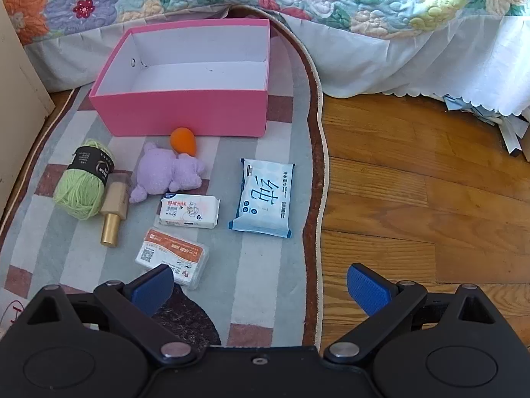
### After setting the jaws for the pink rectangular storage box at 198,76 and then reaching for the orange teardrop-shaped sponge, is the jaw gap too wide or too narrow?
Too wide

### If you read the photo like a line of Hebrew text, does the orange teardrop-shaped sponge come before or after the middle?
After

